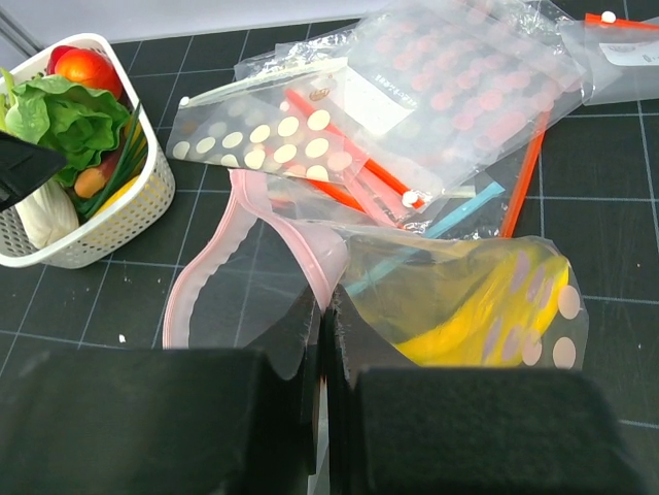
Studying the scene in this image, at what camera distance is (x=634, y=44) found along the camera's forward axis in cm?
44.6

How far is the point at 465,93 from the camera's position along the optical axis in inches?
19.12

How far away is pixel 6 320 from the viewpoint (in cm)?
53.0

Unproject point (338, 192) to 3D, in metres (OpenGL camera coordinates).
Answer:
(0.008, 0.063, -0.470)

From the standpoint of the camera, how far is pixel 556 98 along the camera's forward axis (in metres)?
0.45

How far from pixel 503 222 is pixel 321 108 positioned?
255 mm

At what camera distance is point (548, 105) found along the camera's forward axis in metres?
0.45

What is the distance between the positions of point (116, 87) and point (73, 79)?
0.05 meters

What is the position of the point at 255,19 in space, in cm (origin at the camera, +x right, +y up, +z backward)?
(-12.0, 36.3, -63.8)

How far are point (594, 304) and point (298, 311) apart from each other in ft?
1.23

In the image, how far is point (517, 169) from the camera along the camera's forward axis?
1.450 feet

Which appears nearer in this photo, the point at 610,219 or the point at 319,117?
the point at 610,219

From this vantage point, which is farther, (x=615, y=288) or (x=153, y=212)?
(x=153, y=212)

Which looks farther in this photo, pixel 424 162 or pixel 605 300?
pixel 424 162

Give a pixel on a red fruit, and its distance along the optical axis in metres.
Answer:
(88,67), 0.515 metres

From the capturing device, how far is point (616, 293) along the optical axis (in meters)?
0.38

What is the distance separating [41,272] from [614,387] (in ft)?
2.24

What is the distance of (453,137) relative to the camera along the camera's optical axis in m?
0.47

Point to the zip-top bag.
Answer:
(484,259)

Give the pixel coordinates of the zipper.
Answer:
(201, 263)
